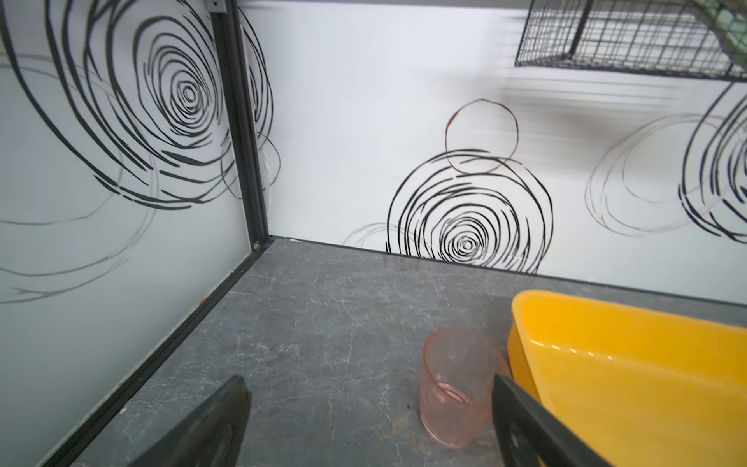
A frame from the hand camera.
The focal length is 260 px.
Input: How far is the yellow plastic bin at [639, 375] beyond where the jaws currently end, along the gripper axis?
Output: 14.0cm
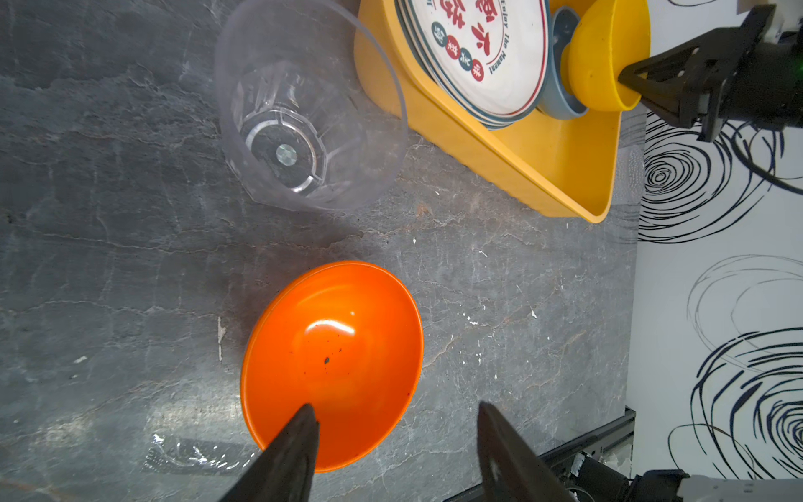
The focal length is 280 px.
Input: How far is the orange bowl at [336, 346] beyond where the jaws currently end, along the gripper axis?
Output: 9.9cm
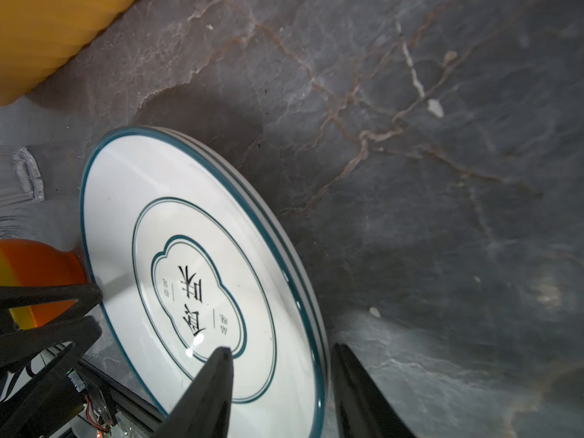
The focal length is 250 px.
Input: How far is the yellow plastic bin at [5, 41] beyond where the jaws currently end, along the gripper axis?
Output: 9.0cm
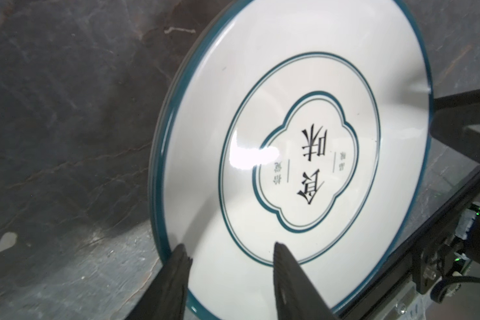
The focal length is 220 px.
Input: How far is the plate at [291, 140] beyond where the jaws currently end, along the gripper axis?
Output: 5.1cm
